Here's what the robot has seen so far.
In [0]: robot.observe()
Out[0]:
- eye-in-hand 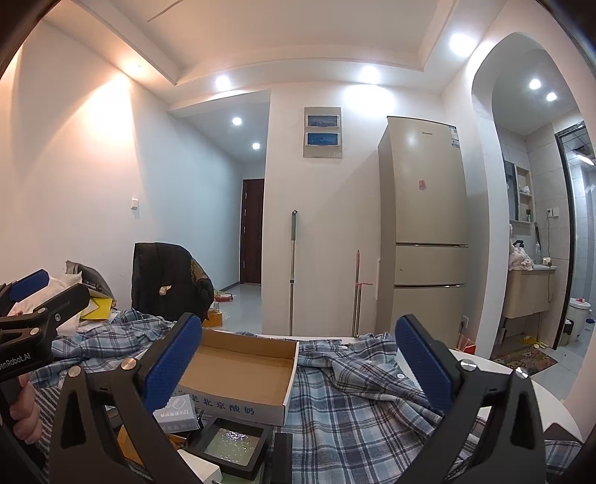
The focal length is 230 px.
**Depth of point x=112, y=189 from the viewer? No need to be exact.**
It's about 1.4 meters away.

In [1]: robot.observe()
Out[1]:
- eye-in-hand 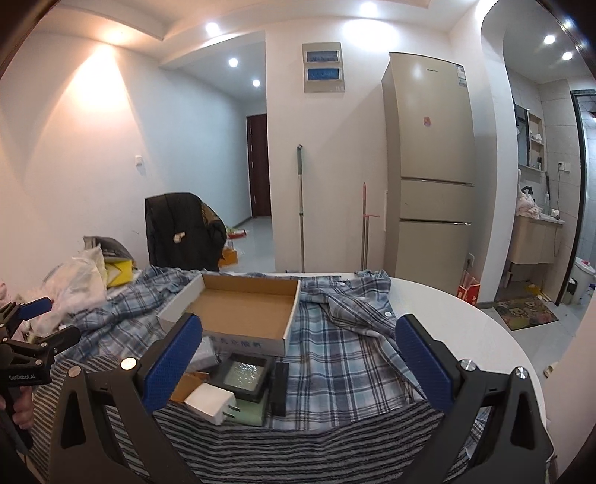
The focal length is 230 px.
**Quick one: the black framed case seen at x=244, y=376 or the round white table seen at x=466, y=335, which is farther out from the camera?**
the round white table

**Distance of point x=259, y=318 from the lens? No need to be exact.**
0.4 meters from the camera.

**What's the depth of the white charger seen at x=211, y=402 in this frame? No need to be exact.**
The depth is 0.2 meters.

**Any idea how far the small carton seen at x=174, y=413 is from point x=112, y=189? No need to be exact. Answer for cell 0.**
Close to 2.1 meters.

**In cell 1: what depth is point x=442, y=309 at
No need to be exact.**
It's 0.4 meters away.

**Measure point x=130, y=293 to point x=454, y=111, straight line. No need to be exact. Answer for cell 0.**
~3.4 meters

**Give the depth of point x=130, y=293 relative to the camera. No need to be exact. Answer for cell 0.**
1.7 meters from the camera.

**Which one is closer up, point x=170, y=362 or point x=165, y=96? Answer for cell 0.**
Point x=170, y=362 sits closer.

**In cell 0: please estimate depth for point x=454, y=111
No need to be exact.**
The camera is 1.4 meters from point x=454, y=111.

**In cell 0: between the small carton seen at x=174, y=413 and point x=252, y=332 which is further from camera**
It's point x=252, y=332.

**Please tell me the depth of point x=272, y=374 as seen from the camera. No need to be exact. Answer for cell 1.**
0.3 meters, roughly.

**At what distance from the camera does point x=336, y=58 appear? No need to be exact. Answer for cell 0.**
Roughly 1.4 meters from the viewpoint.

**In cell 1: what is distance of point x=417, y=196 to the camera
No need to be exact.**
Looks like 1.2 meters.

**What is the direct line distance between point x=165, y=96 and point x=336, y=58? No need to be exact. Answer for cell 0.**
roughly 1.8 meters

